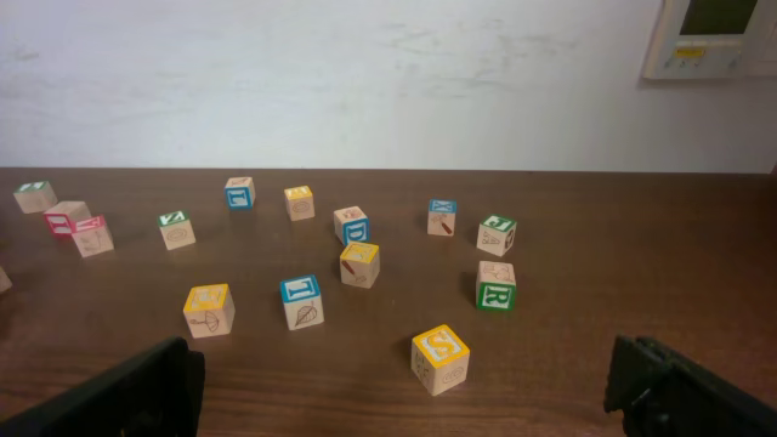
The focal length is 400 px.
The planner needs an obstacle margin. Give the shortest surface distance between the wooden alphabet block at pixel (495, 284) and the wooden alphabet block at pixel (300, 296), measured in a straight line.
13 cm
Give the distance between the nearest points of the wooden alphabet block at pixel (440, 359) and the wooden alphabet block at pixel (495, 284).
7 cm
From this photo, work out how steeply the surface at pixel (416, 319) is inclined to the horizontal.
0°
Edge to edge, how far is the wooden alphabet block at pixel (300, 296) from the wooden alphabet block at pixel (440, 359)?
9 cm
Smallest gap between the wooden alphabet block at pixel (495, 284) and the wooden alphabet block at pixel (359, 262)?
9 cm
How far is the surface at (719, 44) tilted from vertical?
1°
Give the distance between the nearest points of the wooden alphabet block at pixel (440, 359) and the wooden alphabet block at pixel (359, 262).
10 cm
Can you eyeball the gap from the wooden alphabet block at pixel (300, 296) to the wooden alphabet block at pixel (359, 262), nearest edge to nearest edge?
4 cm
